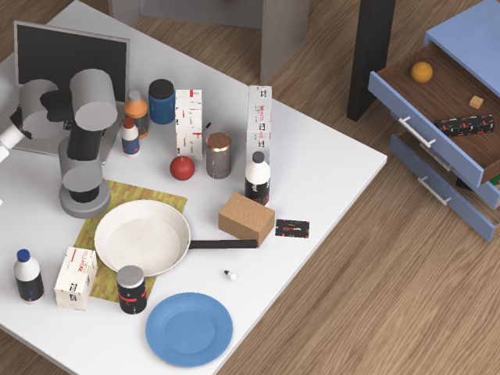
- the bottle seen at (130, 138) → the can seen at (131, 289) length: 50 cm.
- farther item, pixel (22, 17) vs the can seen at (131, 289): Pixel (22, 17).
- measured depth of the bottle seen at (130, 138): 299 cm.
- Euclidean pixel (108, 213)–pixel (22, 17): 173 cm.
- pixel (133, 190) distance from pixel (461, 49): 122 cm.
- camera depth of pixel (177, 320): 272 cm.
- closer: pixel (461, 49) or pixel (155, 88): Pixel (155, 88).
